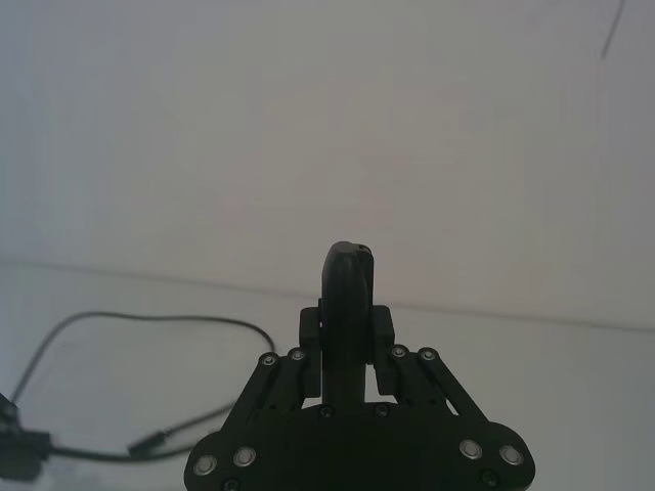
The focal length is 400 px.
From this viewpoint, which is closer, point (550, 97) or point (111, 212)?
point (550, 97)

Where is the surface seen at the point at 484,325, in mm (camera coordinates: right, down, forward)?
(175, 88, 441)

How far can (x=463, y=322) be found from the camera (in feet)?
1.48

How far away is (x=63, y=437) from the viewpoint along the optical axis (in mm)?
339

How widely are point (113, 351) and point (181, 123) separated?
274 mm

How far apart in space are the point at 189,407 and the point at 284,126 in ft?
0.99

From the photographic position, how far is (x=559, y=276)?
17.32 inches

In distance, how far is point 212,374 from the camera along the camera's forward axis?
40.1cm

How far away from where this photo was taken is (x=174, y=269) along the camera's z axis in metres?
0.59

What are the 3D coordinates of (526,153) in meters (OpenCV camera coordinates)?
(0.201, -0.092, 0.399)

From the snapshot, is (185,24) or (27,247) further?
(27,247)

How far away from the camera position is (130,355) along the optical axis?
43.1 cm

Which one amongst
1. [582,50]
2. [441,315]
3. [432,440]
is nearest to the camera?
[432,440]

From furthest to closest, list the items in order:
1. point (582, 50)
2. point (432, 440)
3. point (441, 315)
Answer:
point (441, 315) → point (582, 50) → point (432, 440)

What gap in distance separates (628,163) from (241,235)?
433 mm

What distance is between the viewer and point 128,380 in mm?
397

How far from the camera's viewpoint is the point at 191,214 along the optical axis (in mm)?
539

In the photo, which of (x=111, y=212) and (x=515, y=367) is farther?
(x=111, y=212)

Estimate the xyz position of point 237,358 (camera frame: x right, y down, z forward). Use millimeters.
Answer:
(-91, 118, 420)

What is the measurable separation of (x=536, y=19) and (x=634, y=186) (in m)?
0.18

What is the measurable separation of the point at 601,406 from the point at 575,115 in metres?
0.26

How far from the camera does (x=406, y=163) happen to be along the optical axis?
43.3 centimetres

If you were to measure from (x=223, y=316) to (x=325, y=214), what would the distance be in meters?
0.18
